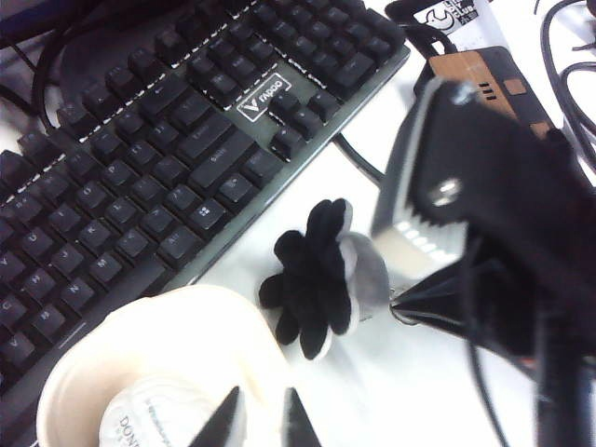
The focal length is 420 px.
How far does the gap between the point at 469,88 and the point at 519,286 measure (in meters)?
0.080

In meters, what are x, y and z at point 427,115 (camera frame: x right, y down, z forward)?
(0.038, -0.034, 0.131)

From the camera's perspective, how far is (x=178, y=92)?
274mm

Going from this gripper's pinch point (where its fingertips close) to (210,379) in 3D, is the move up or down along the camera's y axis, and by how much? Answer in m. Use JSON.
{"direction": "down", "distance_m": 0.054}

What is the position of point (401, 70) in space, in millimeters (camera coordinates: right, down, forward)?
(81, -130, 357)

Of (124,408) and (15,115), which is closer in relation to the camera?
(124,408)

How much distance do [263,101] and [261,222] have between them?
0.084m

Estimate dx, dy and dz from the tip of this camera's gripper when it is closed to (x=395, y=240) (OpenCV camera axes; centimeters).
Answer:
(3.6, -3.3, 3.1)

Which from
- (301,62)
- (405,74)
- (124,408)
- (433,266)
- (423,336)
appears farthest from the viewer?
(405,74)

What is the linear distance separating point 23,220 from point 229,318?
0.421 ft

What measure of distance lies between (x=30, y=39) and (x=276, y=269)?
266 millimetres

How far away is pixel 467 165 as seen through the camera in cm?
12.6

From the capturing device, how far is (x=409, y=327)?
272 mm

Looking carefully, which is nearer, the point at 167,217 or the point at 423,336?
the point at 167,217

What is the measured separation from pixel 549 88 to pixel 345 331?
11.38 inches

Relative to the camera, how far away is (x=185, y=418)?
0.656 feet

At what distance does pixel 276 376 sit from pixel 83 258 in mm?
125

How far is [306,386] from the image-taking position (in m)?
0.254

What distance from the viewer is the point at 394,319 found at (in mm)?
274

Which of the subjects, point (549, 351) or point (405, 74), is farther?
point (405, 74)

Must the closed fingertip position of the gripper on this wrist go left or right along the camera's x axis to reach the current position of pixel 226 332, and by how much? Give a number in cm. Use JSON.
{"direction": "left", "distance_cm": 3.6}

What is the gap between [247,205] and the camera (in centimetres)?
26.8

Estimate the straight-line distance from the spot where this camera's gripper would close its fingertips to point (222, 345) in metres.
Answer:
0.165

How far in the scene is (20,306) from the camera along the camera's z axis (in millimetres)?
224

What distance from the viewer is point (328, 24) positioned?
310 millimetres

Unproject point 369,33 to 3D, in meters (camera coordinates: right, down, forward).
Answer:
(0.046, -0.140, 0.311)

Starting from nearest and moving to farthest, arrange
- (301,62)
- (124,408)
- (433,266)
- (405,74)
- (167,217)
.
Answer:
(433,266)
(124,408)
(167,217)
(301,62)
(405,74)
